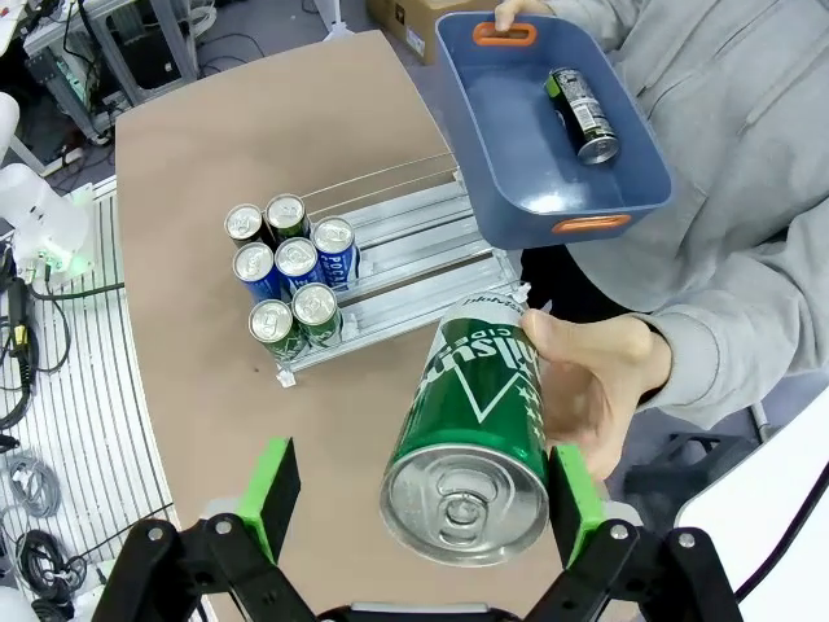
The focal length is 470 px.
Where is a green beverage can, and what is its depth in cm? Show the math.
Location: (317, 314)
Endpoints: (299, 322), (338, 308)
Size in the image = sqrt((338 - 299)^2 + (322 - 308)^2) = 41 px
Real size: about 4.7 cm
Distance = focal length * real size / size in the image = 470 * 4.7 / 41 = 53.9 cm
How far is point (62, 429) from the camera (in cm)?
71.3
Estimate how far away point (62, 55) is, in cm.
124.3
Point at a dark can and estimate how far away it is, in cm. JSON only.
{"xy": [588, 128], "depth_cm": 45.0}
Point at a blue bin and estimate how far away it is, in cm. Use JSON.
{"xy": [534, 195], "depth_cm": 47.8}
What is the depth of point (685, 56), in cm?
39.7
